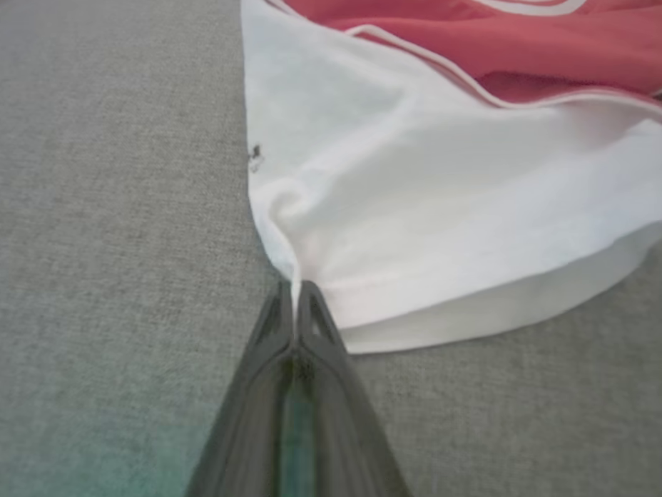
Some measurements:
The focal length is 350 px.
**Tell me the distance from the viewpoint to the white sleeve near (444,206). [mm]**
107 millimeters

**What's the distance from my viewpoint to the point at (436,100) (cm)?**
10.6 centimeters

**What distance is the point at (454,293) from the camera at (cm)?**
9.4 centimeters

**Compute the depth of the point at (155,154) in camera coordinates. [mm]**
107 millimeters

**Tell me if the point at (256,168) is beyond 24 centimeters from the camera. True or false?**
False

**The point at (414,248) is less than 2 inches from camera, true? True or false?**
False

